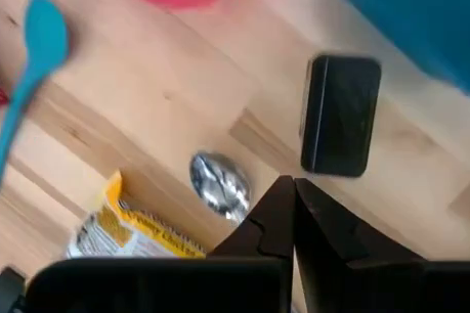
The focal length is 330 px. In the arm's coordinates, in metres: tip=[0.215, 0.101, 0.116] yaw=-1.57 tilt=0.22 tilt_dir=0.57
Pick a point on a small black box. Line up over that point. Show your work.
Small black box: pixel (342, 115)
Where the gripper would land: (298, 153)
Offset right in the picture ~ 0.020 m
Offset up in the picture ~ 0.019 m
Picture right, in the arm's axes = (cos(yaw), sin(yaw)) = (cos(-1.57), sin(-1.57)) = (0.001, -1.000)
Picture up, in the arm's axes = (-sin(yaw), cos(yaw)) = (1.000, 0.001)
Move = offset right * picture right + offset up * picture up = 0.020 * (0.001, -1.000) + 0.019 * (1.000, 0.001) = (0.019, -0.020) m
New position = tip + move = (0.215, 0.101) + (0.019, -0.020) = (0.234, 0.081) m
Distance to move = sqrt(0.019**2 + (-0.020)**2) = 0.028 m
Lined up to begin with (within 0.02 m)? 0.028 >= 0.02, so no
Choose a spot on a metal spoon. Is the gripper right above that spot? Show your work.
Metal spoon: pixel (220, 183)
Where the gripper would land: (298, 153)
Offset right in the picture ~ -0.056 m
Offset up in the picture ~ -0.039 m
Picture right, in the arm's axes = (cos(yaw), sin(yaw)) = (cos(-1.57), sin(-1.57)) = (0.001, -1.000)
Picture up, in the arm's axes = (-sin(yaw), cos(yaw)) = (1.000, 0.001)
Move = offset right * picture right + offset up * picture up = -0.056 * (0.001, -1.000) + (-0.039) * (1.000, 0.001) = (-0.039, 0.056) m
New position = tip + move = (0.215, 0.101) + (-0.039, 0.056) = (0.176, 0.157) m
Distance to move = sqrt((-0.039)**2 + 0.056**2) = 0.068 m
Lined up (within 0.02 m)? 0.068 >= 0.02, so no
